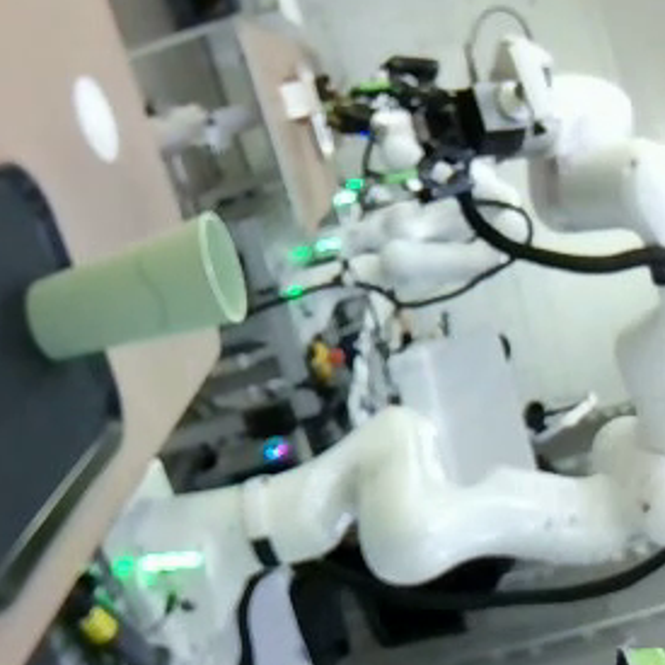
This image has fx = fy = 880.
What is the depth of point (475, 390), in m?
2.622
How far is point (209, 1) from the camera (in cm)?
479.3
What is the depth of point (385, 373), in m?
2.936
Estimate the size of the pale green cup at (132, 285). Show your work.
Real span ≈ 17.9 cm
Edge pixels: (24, 309), (240, 263)
Span in the image = √((240 - 24)² + (309 - 263)²) = 221 px
